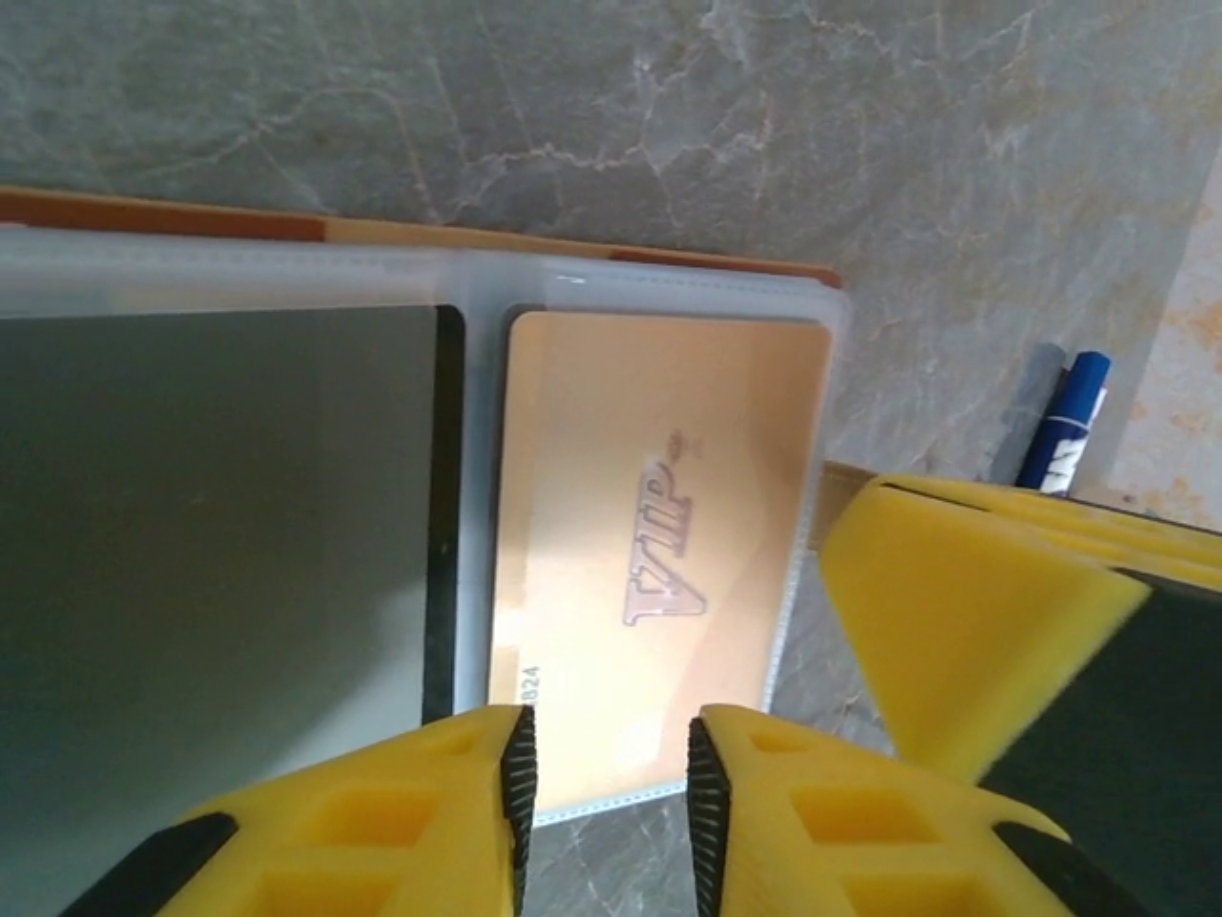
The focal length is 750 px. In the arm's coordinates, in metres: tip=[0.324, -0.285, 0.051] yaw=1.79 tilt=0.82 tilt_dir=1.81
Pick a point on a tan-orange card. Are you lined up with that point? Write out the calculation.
Tan-orange card: at (659, 434)
Spot straight below the gripper: (477, 644)
Error right in the picture ≈ 0.030 m
Error up in the picture ≈ 0.026 m
Picture right, in the arm's axes = (cos(yaw), sin(yaw)) = (cos(1.79), sin(1.79)) = (-0.217, 0.976)
Picture up, in the arm's axes = (-sin(yaw), cos(yaw)) = (-0.976, -0.217)
Move = error right * picture right + error up * picture up = 0.030 * (-0.217, 0.976) + 0.026 * (-0.976, -0.217) = (-0.032, 0.024) m
Goal = tip + move = (0.324, -0.285) + (-0.032, 0.024) = (0.292, -0.261) m
Length of the move = sqrt((-0.032)^2 + 0.024^2) = 0.040 m
Lined up (within 0.02 m)? 0.040 >= 0.02, so no
